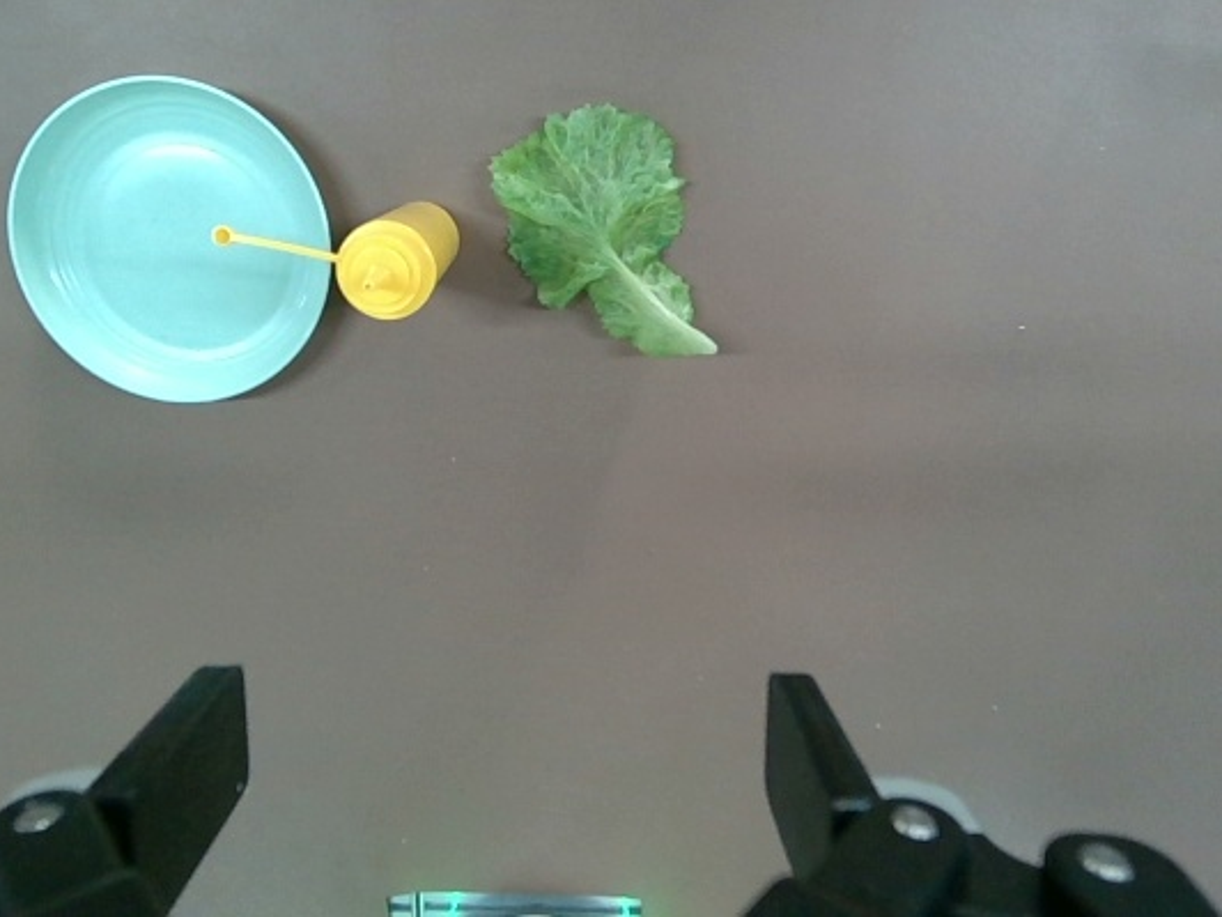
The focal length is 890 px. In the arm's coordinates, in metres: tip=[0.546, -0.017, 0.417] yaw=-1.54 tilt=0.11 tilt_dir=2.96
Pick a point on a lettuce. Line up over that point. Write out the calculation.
Lettuce: pixel (591, 219)
Where the gripper would land: (564, 319)
Offset right in the image ~ 0.017 m
Offset up in the image ~ 0.065 m
Image right, in the arm's axes = (cos(yaw), sin(yaw)) = (cos(-1.54), sin(-1.54)) = (0.031, -1.000)
Image up, in the arm's axes = (-sin(yaw), cos(yaw)) = (1.000, 0.031)
Move = offset right * image right + offset up * image up = 0.017 * (0.031, -1.000) + 0.065 * (1.000, 0.031) = (0.066, -0.015) m
Goal = tip + move = (0.546, -0.017) + (0.066, -0.015) = (0.612, -0.032) m
Length of the move = sqrt(0.066**2 + (-0.015)**2) = 0.068 m
Lined up already (within 0.02 m)? 0.068 >= 0.02, so no
